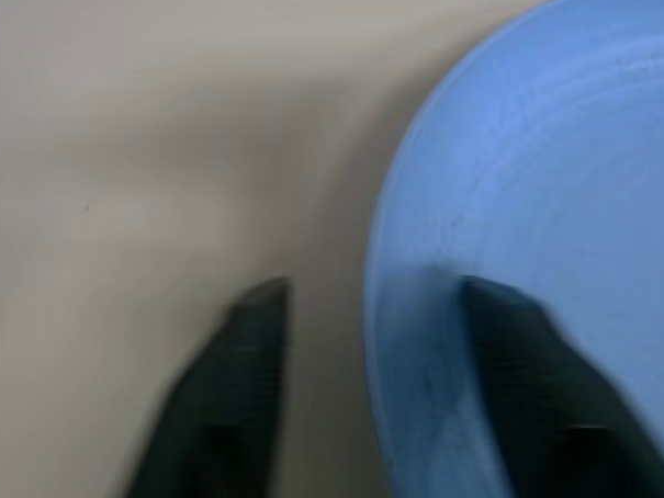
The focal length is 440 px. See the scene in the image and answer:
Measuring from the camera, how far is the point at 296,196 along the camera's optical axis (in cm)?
11.9

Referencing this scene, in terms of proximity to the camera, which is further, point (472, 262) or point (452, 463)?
point (472, 262)

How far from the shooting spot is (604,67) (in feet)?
0.413

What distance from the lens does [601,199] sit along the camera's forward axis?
11.8 centimetres

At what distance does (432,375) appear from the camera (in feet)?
0.311

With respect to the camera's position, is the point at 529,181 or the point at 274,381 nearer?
the point at 274,381

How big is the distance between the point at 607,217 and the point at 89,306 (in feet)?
0.460

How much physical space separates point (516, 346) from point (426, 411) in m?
0.027

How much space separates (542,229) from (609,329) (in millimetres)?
30

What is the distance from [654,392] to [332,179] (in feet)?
0.314

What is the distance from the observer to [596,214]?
0.381 ft

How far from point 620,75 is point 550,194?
4.6 cm

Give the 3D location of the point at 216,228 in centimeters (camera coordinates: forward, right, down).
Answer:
(11.8, -3.1, -0.6)

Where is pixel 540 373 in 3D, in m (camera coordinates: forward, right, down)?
(0.069, 0.033, 0.020)

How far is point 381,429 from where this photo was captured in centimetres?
8.7

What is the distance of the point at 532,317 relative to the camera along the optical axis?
77mm

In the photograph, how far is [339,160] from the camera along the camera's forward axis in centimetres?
12.3

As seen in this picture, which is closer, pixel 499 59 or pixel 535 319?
pixel 535 319

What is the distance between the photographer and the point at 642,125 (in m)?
0.125

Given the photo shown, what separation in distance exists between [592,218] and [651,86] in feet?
0.160

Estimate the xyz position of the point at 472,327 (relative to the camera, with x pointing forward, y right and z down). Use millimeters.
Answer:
(92, 30, 17)
